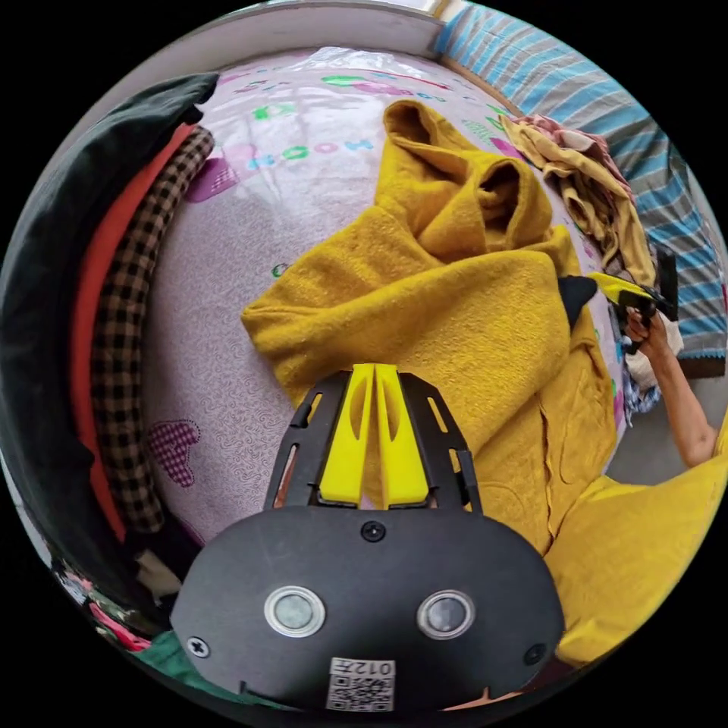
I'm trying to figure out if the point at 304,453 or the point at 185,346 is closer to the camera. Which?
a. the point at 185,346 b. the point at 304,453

b

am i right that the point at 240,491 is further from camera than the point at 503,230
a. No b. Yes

a

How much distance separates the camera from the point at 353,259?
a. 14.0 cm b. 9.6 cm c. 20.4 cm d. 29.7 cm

c

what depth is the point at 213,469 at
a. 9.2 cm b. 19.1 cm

b

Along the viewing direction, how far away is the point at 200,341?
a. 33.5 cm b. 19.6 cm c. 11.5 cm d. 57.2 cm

b

